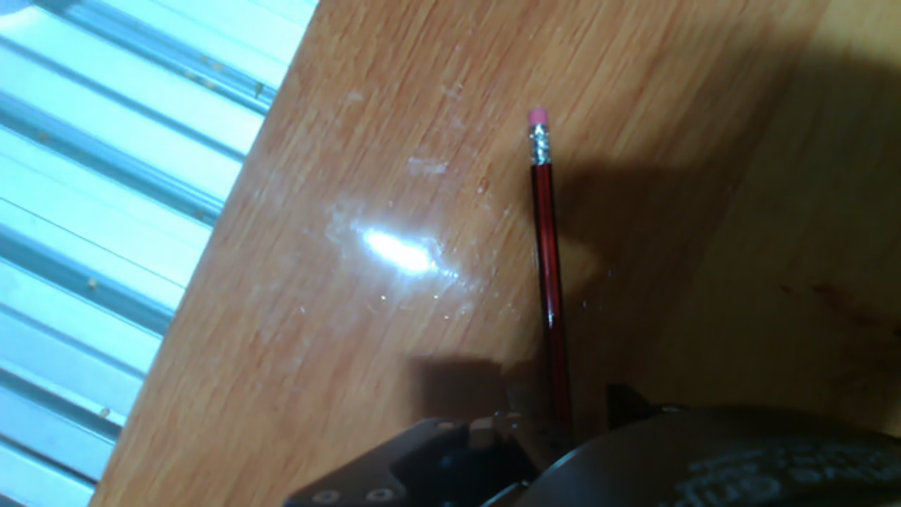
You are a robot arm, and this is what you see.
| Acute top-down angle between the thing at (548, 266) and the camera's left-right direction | 85 degrees |
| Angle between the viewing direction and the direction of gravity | 3 degrees |
